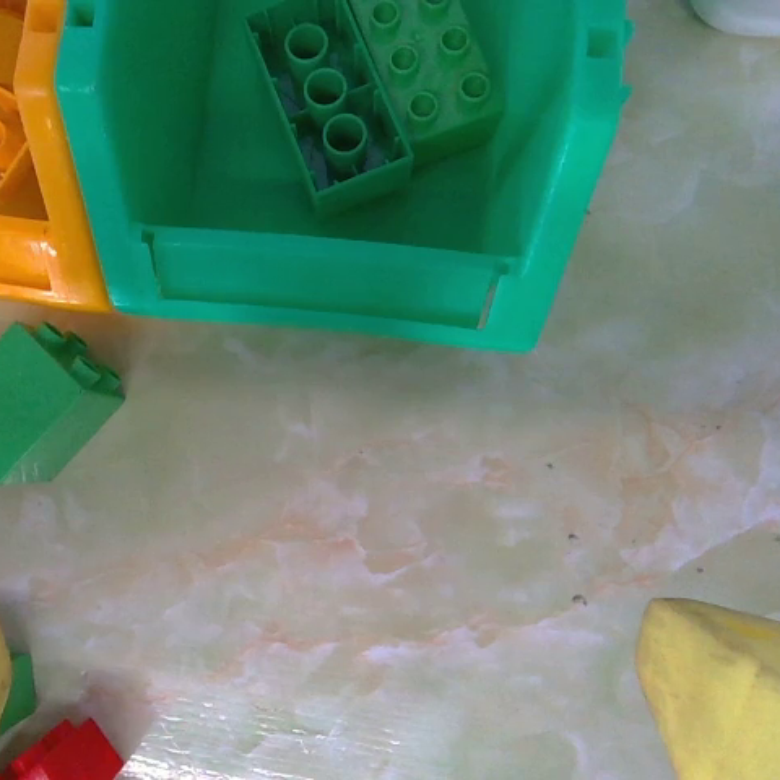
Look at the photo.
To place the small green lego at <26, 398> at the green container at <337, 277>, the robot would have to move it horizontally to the right in the image.
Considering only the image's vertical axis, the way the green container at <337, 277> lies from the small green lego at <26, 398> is up.
